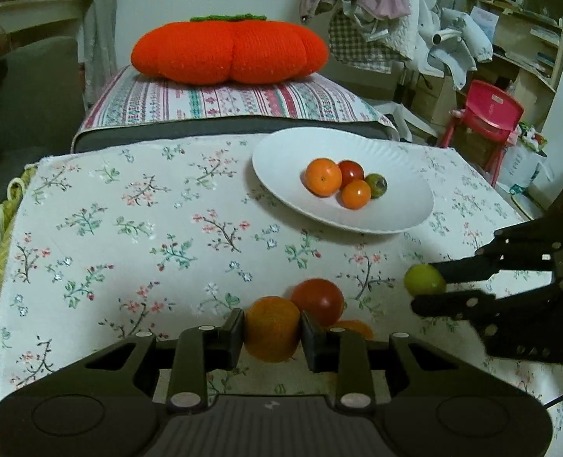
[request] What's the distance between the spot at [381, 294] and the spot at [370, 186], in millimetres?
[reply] 130 millimetres.
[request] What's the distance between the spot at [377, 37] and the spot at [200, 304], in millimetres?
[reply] 1133 millimetres.
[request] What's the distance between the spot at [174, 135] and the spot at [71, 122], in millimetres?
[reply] 241 millimetres.
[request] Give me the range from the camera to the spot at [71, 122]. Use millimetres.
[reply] 400 millimetres.
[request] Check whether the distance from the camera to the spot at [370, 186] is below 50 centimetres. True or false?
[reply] True.
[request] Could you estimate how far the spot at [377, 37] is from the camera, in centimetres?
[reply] 88.7 centimetres.
